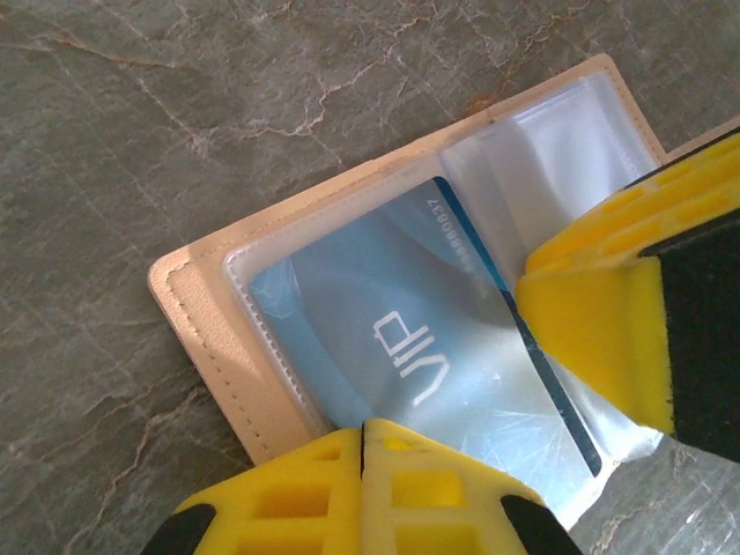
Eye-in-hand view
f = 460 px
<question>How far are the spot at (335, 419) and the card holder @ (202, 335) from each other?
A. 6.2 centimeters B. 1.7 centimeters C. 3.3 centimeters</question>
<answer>C. 3.3 centimeters</answer>
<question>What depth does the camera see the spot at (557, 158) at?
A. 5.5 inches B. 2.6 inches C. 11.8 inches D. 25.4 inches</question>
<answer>A. 5.5 inches</answer>
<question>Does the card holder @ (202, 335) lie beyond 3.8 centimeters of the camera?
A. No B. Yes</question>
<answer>B. Yes</answer>
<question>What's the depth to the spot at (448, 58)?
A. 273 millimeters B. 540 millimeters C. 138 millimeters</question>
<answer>C. 138 millimeters</answer>
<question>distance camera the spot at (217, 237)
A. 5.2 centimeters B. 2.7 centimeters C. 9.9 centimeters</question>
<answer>C. 9.9 centimeters</answer>
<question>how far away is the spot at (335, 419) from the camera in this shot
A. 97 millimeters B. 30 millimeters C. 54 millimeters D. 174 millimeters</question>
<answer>A. 97 millimeters</answer>
